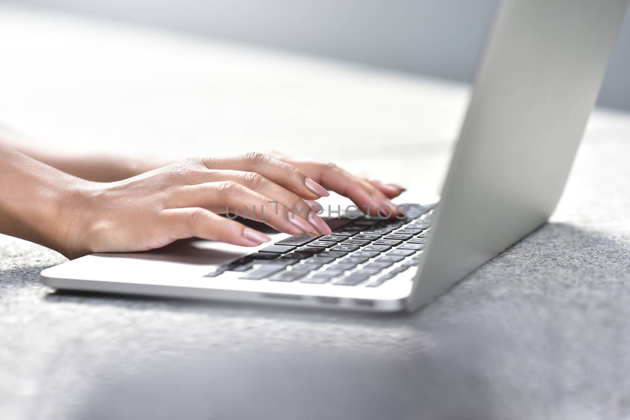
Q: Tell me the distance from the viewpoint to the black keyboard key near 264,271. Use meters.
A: 0.571 meters
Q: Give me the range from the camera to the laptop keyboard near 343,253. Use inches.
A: 24.5 inches
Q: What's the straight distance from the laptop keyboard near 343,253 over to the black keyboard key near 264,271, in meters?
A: 0.071 meters
